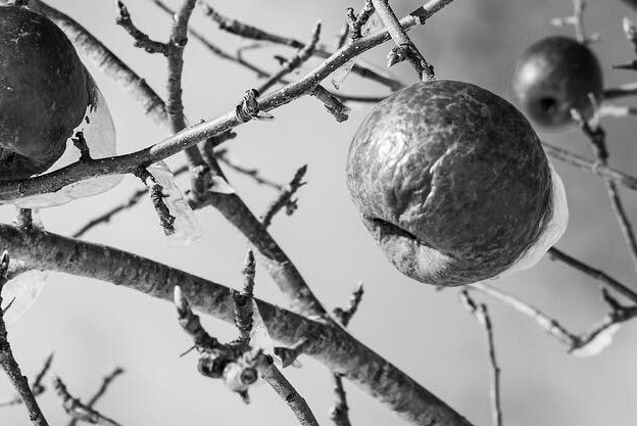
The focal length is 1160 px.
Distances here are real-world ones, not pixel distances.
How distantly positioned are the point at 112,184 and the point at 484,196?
31.7 inches

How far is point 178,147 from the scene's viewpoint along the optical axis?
2.06 meters

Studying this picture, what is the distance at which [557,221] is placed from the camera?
243 centimetres

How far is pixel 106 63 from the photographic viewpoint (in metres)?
3.64

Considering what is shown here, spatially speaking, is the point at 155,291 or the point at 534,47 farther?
the point at 534,47

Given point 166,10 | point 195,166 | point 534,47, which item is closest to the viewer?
point 195,166

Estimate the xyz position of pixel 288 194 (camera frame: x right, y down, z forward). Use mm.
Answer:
(-94, -57, 3570)

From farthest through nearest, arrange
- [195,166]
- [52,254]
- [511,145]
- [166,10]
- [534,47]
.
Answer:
1. [534,47]
2. [166,10]
3. [195,166]
4. [52,254]
5. [511,145]

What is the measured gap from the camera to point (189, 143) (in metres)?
2.04

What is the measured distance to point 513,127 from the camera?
2195mm

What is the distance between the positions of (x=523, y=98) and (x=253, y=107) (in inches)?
171

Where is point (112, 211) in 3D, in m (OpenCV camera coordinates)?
(-0.82, 0.00, 4.60)

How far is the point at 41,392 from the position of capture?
192 inches

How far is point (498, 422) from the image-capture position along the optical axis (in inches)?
171

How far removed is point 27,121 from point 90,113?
37 cm

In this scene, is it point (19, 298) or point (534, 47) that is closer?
point (19, 298)

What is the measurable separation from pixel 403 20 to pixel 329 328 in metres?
1.39

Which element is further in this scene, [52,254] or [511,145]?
[52,254]

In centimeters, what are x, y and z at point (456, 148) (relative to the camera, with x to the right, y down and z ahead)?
(25, -12, 211)

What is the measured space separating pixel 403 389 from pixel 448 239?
1.31 meters

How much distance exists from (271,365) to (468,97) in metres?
0.66

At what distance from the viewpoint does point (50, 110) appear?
227 centimetres

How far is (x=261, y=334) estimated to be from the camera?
186 cm
